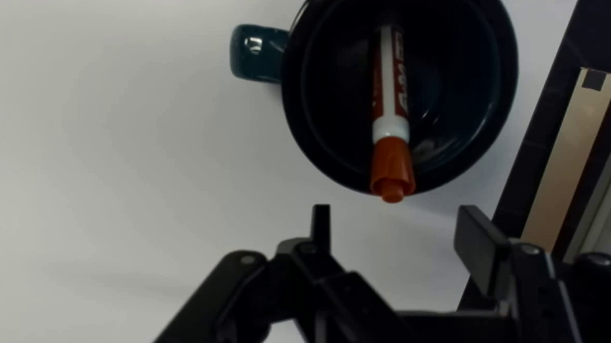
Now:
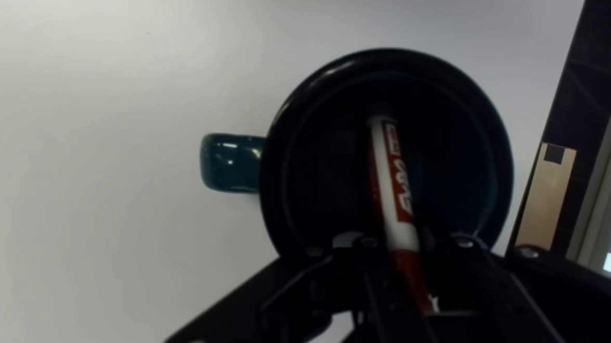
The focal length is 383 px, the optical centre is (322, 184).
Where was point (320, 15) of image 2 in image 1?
out of view
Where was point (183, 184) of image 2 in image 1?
[211, 77]
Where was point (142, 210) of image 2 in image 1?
[176, 102]
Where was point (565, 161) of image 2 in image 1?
[605, 88]
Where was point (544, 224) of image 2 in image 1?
[576, 154]
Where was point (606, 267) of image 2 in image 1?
out of view
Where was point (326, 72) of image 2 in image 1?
out of view
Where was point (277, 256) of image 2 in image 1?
[298, 146]
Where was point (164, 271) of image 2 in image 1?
[198, 158]
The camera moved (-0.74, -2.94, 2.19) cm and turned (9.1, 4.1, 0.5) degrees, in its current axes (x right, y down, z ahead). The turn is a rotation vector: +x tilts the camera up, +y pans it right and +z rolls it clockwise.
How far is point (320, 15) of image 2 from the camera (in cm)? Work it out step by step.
Same point in image 1: out of view, so can't triangulate
Estimated depth ≈ 22.7 cm
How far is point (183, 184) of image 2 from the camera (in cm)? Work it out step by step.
Same point in image 1: (211, 77)
Lens distortion: small
Without the rotation = (211, 77) rotated by (-9.1, -4.1, -0.5) degrees = (184, 140)
Parallax in y = 140 - 184 = -44 px
Pixels from centre = 140 - 184 = -44 px
Depth = (focal length * move down - pixels from centre * move ahead) / parallax = (383 * (-2.94) - (-44) * 2.19) / (-44) = (-1126.02 - (-96.36)) / (-44) = -1029.66 / (-44) = 23.4 cm
